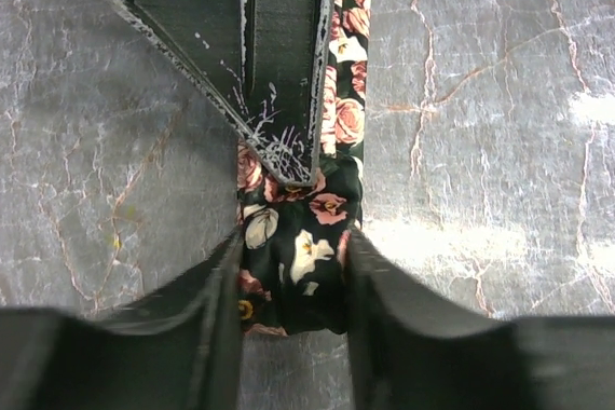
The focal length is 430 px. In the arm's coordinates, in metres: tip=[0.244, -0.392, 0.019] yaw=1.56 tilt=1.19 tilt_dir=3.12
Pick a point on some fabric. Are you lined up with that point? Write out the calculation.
Fabric: pixel (291, 285)
Going straight down, the gripper lands at: (297, 234)
Error right in the image: about -0.002 m
Error up in the image: about -0.019 m
Image right, in the arm's axes = (cos(yaw), sin(yaw)) = (cos(1.56), sin(1.56)) = (0.011, 1.000)
Image up, in the arm's axes = (-sin(yaw), cos(yaw)) = (-1.000, 0.011)
Move = error right * image right + error up * image up = -0.002 * (0.011, 1.000) + (-0.019) * (-1.000, 0.011) = (0.019, -0.002) m
Goal = tip + move = (0.244, -0.392) + (0.019, -0.002) = (0.263, -0.394) m
Distance to move = sqrt(0.019^2 + (-0.002)^2) = 0.019 m
Lined up (within 0.02 m)? 0.019 < 0.02, so yes
